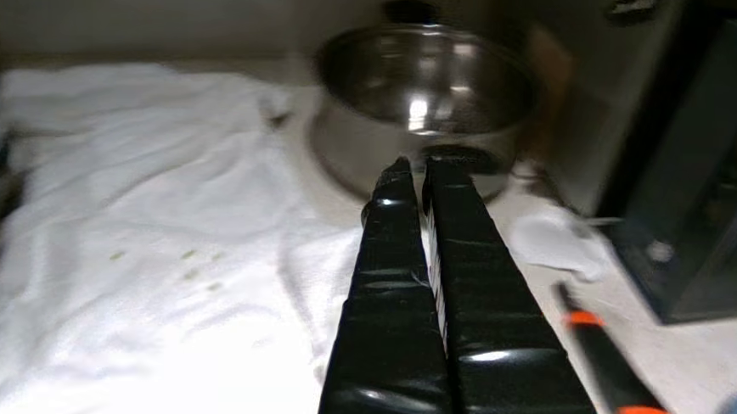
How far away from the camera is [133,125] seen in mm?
624

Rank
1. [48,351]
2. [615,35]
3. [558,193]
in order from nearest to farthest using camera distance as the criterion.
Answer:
[48,351] < [615,35] < [558,193]

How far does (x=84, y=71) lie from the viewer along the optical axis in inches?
27.29

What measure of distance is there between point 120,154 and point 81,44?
0.220 metres

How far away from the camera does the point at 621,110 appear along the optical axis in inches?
19.36

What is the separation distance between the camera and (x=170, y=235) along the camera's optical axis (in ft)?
1.698

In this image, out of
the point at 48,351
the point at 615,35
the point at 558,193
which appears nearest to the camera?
the point at 48,351

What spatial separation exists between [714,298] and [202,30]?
666mm

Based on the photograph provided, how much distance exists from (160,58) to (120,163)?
0.713 ft

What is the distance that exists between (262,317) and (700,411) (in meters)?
0.376

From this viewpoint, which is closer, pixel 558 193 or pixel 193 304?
pixel 193 304

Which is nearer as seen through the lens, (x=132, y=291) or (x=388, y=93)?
(x=132, y=291)

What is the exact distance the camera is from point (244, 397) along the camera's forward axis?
0.408 meters

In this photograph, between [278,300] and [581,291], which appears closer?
[278,300]

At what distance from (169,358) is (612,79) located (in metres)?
0.451

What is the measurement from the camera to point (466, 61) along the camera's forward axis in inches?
26.31

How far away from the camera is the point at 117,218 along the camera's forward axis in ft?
1.735

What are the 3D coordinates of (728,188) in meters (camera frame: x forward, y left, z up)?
(0.426, -0.288, 0.014)

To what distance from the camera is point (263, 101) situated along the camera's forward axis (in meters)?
0.685

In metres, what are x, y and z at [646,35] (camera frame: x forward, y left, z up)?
(0.454, -0.237, 0.146)

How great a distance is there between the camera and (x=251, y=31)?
0.741 metres

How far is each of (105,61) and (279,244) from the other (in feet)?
1.292

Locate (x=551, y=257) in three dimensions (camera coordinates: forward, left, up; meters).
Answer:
(0.559, -0.191, -0.052)
